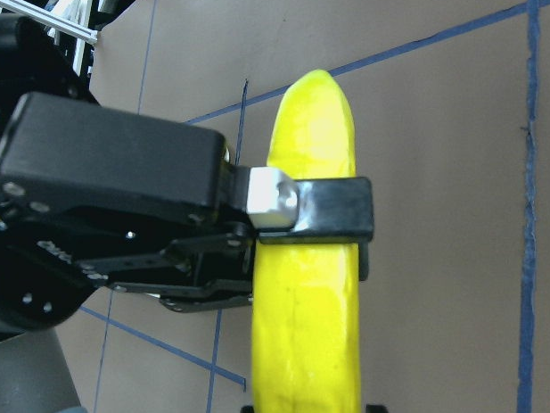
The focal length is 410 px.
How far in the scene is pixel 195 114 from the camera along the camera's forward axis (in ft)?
2.453

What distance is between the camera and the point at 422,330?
1.231 ft

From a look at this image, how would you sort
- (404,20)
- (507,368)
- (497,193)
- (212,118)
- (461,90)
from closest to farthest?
(507,368)
(497,193)
(461,90)
(404,20)
(212,118)

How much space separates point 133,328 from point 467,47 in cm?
71.5

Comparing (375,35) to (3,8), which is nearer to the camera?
(375,35)

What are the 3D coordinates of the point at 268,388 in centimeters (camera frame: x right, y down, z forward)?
(-0.2, 5.6, 12.7)

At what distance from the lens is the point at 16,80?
0.169 m

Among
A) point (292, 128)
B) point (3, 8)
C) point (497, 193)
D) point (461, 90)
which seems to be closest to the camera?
point (292, 128)

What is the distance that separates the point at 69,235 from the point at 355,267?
0.102 meters

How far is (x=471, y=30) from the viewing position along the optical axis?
1.268 feet

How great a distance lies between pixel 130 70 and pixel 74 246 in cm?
97.9

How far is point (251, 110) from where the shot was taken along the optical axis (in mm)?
623

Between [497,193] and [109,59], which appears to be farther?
[109,59]

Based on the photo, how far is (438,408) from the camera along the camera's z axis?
35.4 cm

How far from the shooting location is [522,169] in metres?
0.335

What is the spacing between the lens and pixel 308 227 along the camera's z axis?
0.132 metres

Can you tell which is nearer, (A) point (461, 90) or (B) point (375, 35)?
(A) point (461, 90)

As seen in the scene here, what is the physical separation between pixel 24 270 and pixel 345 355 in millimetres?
124

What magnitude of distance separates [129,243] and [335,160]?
0.079m

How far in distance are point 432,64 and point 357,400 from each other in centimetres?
37.3

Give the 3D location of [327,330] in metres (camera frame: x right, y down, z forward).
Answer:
(0.016, 0.038, 0.126)

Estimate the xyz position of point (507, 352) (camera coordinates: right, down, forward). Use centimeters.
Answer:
(18.3, 11.5, 32.2)

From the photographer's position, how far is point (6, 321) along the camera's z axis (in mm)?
156
